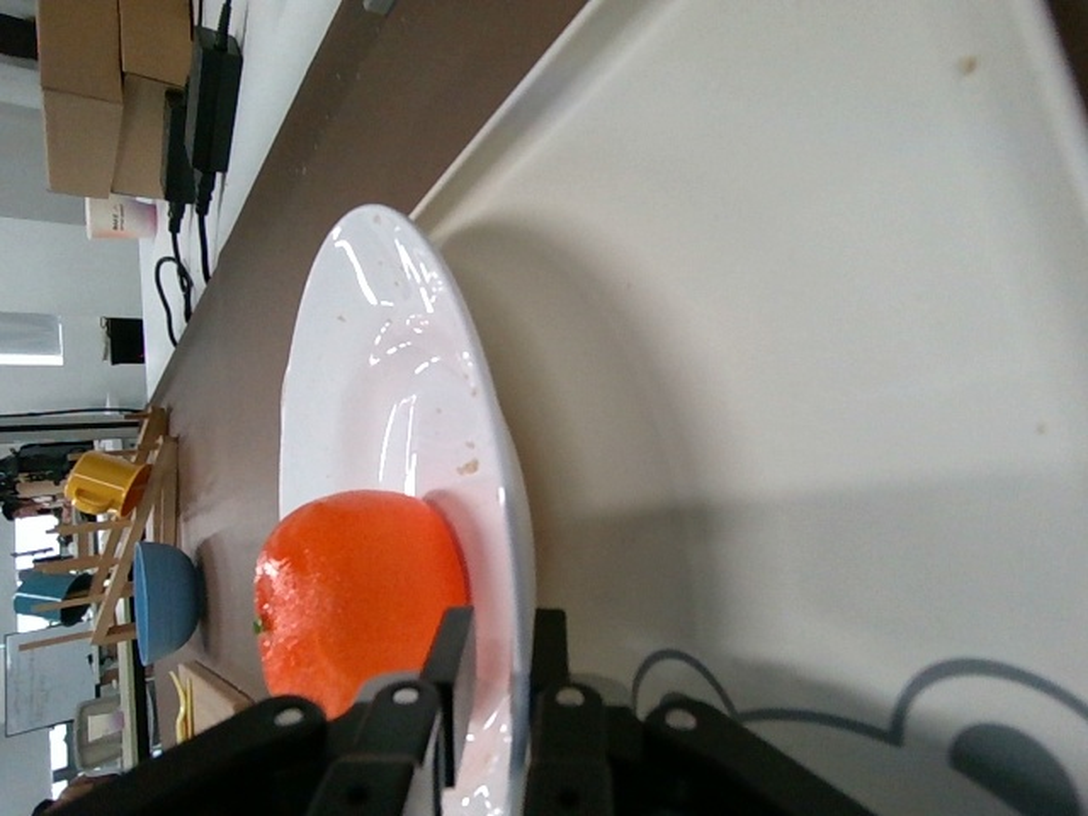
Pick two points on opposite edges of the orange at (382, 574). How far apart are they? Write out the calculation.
Actual span: about 6.4 cm
Opposite edges: (258, 647), (452, 534)
Span in the image = sqrt((452 - 258)^2 + (647 - 534)^2) = 225 px
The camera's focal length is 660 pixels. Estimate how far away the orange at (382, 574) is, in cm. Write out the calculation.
Distance = focal length * actual span / span in the image = 660 * 6.4 / 225 = 18.8 cm
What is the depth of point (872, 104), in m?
0.112
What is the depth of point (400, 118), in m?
0.274
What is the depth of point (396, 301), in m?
0.227
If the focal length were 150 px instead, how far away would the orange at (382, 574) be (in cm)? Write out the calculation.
Distance = focal length * actual span / span in the image = 150 * 6.4 / 225 = 4.3 cm
